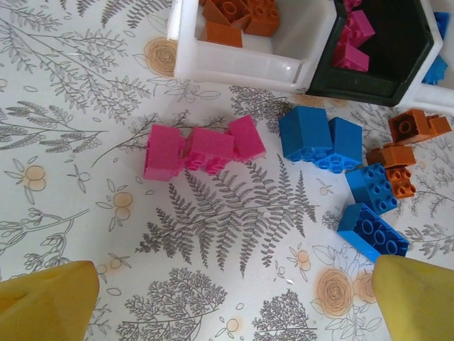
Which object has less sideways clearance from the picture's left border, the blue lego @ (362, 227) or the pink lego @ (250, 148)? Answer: The pink lego.
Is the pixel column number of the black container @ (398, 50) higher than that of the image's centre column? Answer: Yes.
